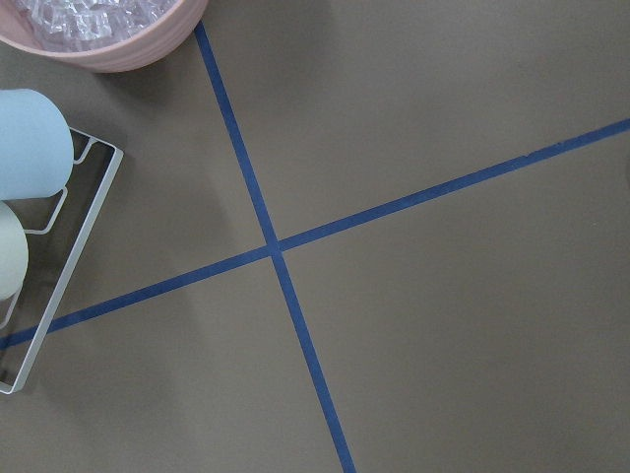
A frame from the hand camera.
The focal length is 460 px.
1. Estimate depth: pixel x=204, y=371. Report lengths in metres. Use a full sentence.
Pixel x=204, y=371 sits 0.394 m from the camera.
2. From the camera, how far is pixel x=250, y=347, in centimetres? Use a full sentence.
Measured from the camera, pixel x=250, y=347 is 39.5 cm away.
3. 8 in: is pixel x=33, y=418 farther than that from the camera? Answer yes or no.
Yes.
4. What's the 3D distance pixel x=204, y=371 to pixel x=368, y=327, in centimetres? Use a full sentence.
The actual distance between pixel x=204, y=371 and pixel x=368, y=327 is close to 14.6 cm.
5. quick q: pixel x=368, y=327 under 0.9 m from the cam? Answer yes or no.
Yes.
